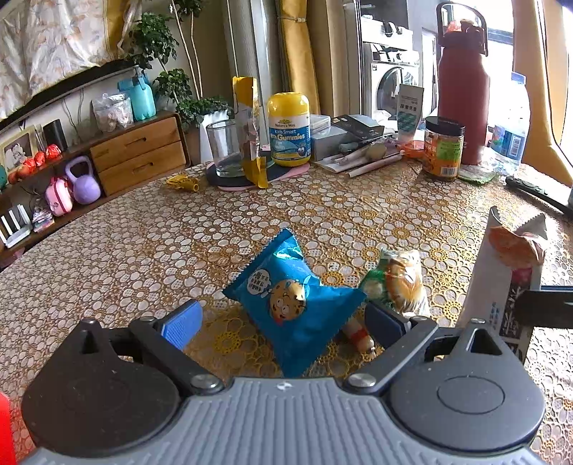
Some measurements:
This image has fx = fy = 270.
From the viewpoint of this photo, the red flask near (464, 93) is 12.6 in away.
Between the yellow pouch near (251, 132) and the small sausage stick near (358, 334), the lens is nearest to the small sausage stick.
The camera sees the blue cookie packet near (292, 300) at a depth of 5.9 in.
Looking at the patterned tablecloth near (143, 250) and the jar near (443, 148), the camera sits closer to the patterned tablecloth.
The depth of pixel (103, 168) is 44.1 in.
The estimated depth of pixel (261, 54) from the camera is 47.9 in.
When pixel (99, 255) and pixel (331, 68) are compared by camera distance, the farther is pixel (331, 68).
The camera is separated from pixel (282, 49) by 47.3 in.
